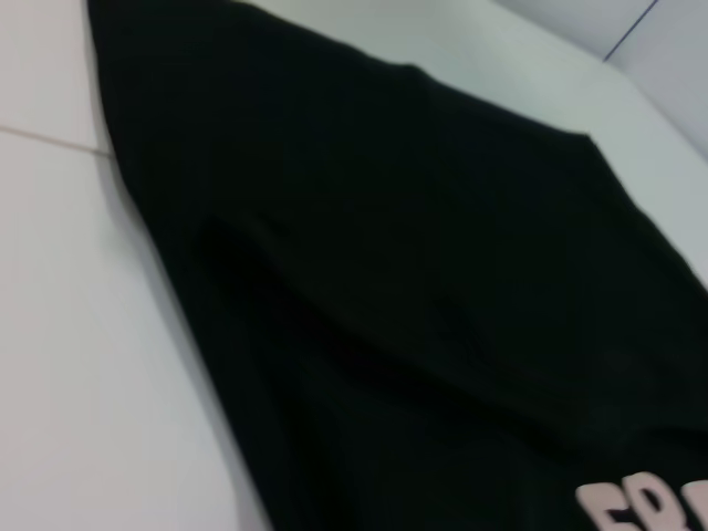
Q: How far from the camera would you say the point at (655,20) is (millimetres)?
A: 1057 mm
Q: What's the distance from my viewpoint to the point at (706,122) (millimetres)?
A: 990 mm
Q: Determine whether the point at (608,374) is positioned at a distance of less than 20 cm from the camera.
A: No
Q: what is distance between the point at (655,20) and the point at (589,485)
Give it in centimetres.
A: 96.3 cm
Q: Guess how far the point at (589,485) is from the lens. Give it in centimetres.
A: 31.3 cm
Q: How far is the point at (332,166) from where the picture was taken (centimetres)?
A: 39.3 cm
